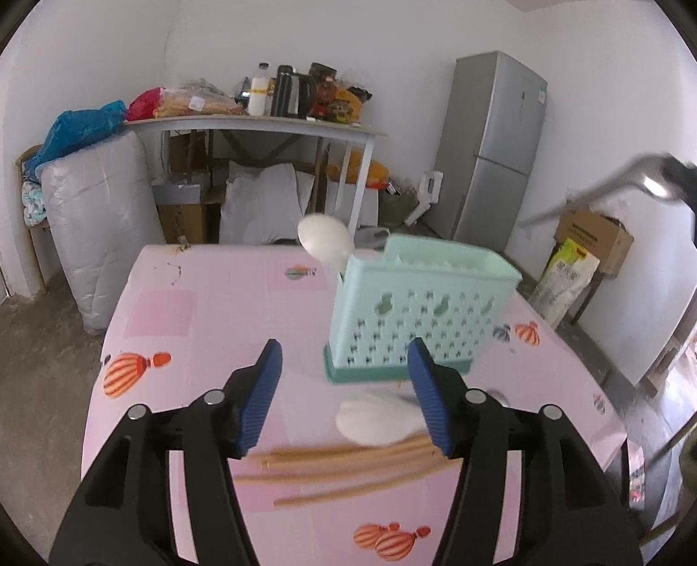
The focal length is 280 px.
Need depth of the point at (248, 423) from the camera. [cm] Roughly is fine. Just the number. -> 7
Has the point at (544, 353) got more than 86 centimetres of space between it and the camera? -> No.
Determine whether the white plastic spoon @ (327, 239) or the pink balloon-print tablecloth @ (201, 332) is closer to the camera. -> white plastic spoon
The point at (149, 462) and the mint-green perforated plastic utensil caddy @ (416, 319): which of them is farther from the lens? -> mint-green perforated plastic utensil caddy @ (416, 319)
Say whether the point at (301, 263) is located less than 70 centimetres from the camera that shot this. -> Yes.
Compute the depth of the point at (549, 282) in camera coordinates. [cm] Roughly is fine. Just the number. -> 124
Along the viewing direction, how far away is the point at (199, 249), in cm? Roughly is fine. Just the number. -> 44
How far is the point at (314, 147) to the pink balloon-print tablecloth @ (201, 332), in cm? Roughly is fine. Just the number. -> 178
